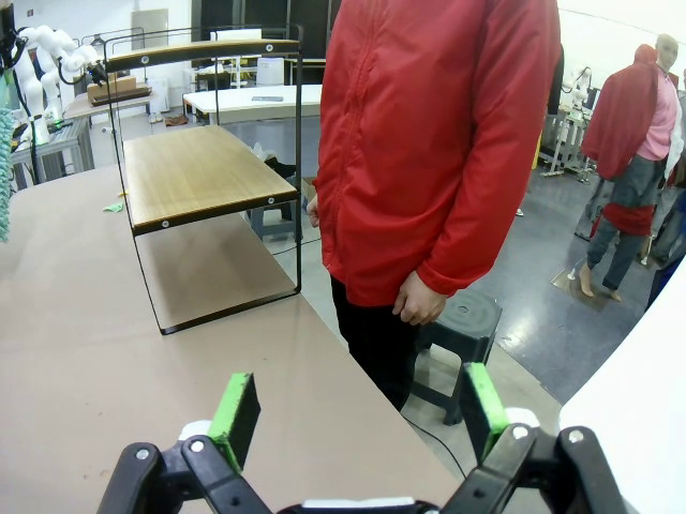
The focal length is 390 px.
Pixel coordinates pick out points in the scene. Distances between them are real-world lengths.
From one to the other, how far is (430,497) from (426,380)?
116.9cm

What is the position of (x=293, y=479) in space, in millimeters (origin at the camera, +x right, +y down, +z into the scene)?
(-48, 202, 328)

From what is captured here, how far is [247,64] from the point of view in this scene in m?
4.98

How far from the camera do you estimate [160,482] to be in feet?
0.28

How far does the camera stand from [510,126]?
1.540 feet

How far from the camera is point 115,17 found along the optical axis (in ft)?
13.63

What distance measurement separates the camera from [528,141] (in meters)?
0.48

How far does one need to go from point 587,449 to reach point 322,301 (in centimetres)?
181.2

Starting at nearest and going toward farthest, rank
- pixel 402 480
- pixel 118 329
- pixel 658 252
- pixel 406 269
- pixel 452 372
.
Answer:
pixel 402 480 < pixel 118 329 < pixel 406 269 < pixel 452 372 < pixel 658 252

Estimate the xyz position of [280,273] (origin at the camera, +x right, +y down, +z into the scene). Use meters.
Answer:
(-0.100, 0.010, 0.605)

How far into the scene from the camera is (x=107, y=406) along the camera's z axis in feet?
1.19

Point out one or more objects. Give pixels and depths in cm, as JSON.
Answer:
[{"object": "black stool", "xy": [465, 316], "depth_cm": 124.2}, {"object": "shelf", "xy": [205, 171], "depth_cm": 51.5}]

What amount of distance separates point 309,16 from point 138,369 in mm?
7844

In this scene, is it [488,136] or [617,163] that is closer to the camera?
[488,136]

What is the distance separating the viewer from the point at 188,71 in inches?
199.27

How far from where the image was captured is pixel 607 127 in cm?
167.7

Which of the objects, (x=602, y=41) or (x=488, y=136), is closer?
(x=488, y=136)

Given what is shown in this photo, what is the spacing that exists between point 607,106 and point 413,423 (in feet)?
6.29
